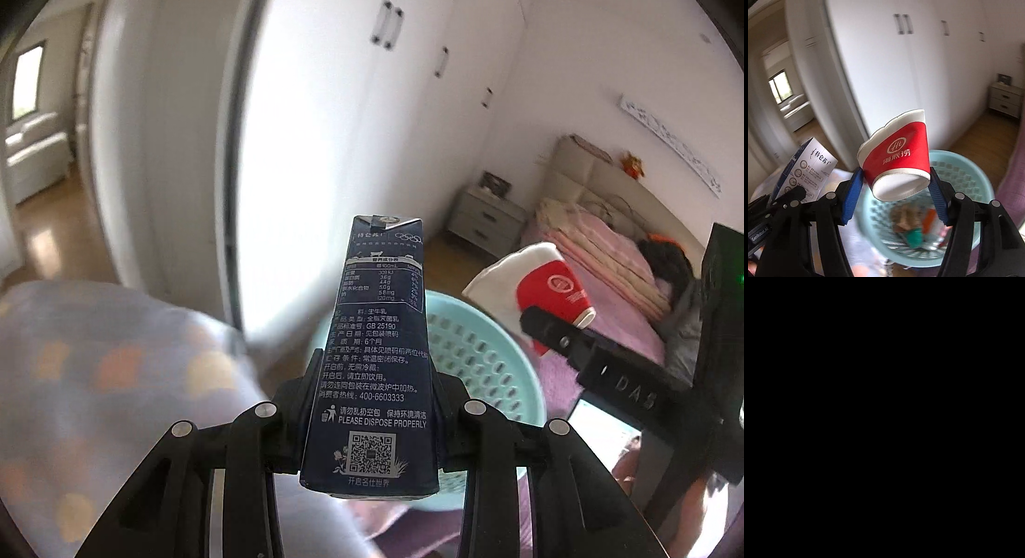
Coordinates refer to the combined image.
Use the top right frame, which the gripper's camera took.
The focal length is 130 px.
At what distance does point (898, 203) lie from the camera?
357mm

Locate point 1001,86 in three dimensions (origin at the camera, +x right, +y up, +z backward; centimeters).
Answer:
(148.4, 68.2, -111.7)

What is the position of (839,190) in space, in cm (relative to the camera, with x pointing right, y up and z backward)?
(-3.4, -3.7, -8.5)

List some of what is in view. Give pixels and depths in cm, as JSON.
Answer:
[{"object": "basket", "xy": [979, 170], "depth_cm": 22.1}, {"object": "cup", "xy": [898, 157], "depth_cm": 9.4}]

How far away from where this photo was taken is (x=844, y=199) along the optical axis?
0.245 feet

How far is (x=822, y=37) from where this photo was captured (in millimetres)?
438

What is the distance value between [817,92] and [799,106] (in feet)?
10.796

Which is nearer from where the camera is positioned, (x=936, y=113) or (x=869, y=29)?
(x=869, y=29)

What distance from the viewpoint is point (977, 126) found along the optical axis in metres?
1.304

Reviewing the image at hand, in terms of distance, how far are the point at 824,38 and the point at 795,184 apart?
0.598 meters

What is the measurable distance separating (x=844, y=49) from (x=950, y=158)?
0.503 metres

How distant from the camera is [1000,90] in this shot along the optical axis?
1.112 m

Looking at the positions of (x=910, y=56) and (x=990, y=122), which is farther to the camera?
(x=990, y=122)

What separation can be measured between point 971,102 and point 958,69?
467 mm

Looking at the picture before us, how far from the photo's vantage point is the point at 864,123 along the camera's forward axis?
573 millimetres

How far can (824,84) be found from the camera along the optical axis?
89.7 cm

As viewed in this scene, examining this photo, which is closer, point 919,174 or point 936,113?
point 919,174

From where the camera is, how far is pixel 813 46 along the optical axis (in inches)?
27.93
